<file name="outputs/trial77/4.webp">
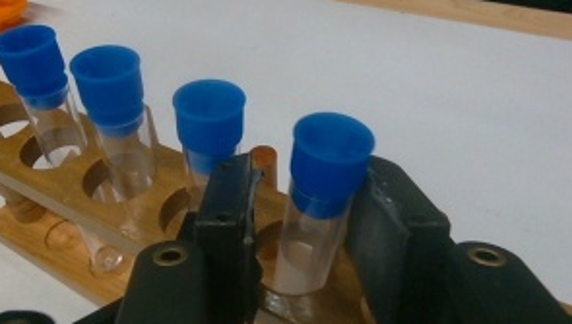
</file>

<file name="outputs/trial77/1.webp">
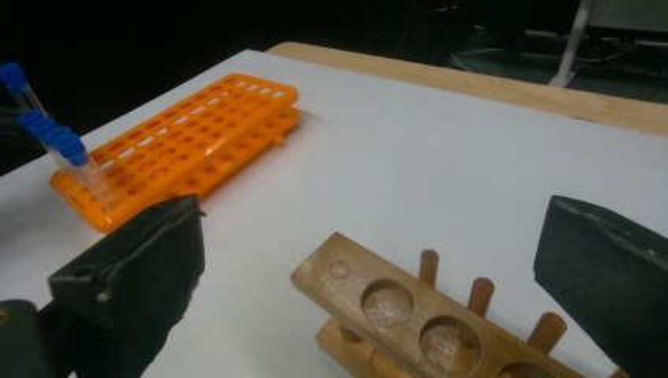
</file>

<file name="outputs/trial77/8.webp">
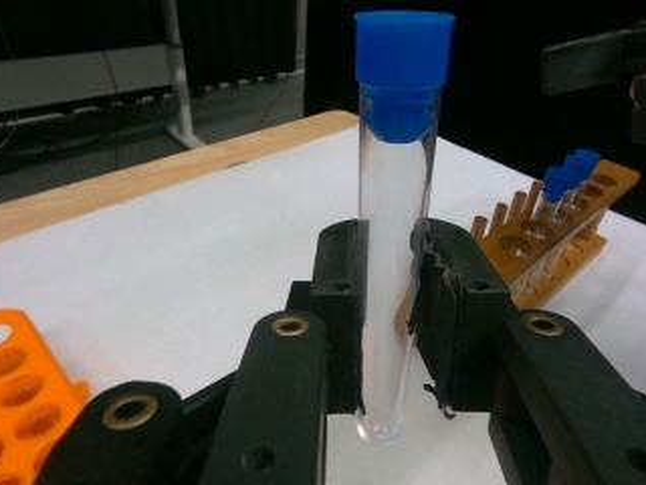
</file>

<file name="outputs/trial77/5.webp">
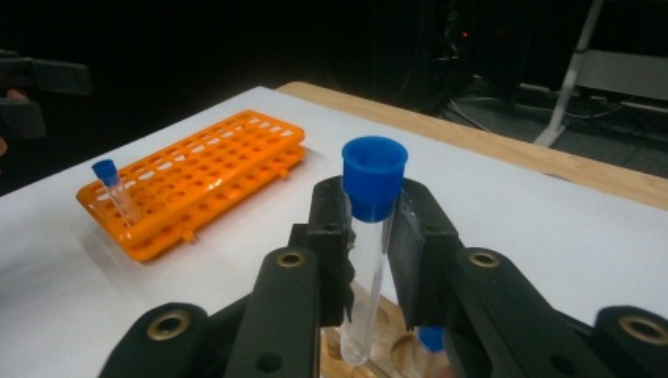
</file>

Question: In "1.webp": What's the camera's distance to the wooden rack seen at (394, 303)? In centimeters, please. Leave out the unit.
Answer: 15

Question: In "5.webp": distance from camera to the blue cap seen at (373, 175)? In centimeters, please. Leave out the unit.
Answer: 7

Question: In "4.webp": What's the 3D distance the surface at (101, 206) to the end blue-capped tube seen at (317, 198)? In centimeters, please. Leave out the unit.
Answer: 7

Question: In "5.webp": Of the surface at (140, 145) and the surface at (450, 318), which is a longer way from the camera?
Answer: surface at (140, 145)

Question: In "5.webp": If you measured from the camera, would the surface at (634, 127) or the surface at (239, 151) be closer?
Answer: surface at (239, 151)

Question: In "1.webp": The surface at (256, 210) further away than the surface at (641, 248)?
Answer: Yes.

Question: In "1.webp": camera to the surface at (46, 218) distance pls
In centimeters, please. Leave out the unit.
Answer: 37

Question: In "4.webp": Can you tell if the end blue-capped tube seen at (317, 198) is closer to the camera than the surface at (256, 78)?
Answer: Yes.

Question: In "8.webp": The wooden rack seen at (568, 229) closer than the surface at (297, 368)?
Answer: No.

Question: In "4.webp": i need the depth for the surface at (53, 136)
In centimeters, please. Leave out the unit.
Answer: 12

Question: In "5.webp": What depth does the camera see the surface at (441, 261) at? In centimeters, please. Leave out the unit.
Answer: 7

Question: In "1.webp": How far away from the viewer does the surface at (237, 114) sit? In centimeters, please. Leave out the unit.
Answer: 37

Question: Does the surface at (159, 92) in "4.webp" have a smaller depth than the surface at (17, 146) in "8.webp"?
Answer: Yes.

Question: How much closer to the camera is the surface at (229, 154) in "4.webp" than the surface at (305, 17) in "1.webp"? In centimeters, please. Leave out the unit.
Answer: 154

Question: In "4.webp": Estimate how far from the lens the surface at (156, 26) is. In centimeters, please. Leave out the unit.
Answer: 38

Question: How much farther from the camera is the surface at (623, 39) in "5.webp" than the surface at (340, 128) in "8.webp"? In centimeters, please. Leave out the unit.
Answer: 84

